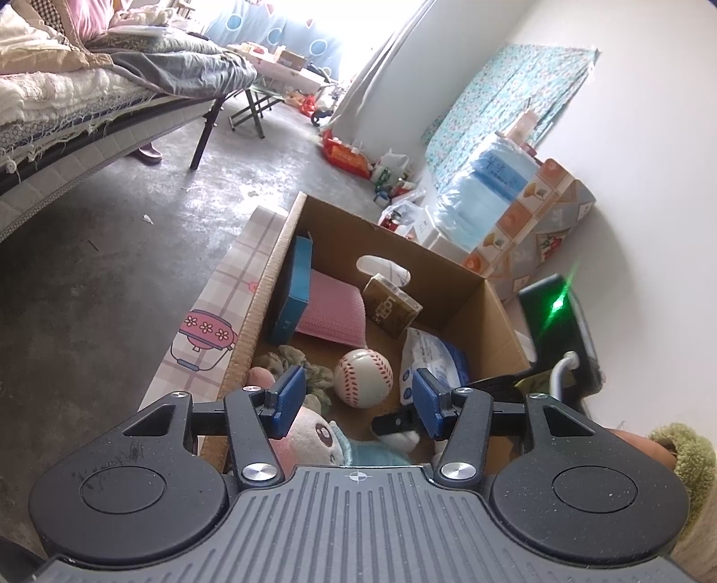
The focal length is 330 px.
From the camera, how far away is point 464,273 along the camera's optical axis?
44.0cm

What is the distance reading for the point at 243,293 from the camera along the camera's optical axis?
0.371 m

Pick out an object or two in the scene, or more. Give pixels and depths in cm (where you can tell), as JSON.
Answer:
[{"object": "baseball", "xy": [363, 379], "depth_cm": 29.1}, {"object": "cardboard box", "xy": [452, 269], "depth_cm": 43.7}, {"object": "bed", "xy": [67, 103]}, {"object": "concrete floor", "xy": [90, 278], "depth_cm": 64.5}, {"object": "water jug", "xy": [489, 193]}, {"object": "checked mat", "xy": [215, 332], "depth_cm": 31.2}]

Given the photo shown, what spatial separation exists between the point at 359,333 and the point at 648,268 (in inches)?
28.58

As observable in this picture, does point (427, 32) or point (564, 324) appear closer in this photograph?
point (564, 324)

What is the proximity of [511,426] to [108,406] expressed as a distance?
2.291 feet

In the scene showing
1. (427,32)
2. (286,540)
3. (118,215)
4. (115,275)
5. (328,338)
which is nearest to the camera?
(286,540)

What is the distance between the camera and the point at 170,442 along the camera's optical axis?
0.065 metres

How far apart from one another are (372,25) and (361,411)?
3.794 m

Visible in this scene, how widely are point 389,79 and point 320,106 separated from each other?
1107mm

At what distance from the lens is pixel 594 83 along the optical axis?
885 mm

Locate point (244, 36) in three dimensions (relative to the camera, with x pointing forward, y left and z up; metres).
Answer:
(2.643, 1.249, 2.774)

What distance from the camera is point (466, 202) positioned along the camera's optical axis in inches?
41.55

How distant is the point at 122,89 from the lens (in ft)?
1.295

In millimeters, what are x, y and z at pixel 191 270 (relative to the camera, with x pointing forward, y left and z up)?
(874, 482, 73)

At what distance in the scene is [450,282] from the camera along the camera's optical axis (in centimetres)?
44.8

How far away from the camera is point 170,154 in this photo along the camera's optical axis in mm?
1223

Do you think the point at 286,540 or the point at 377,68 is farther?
the point at 377,68
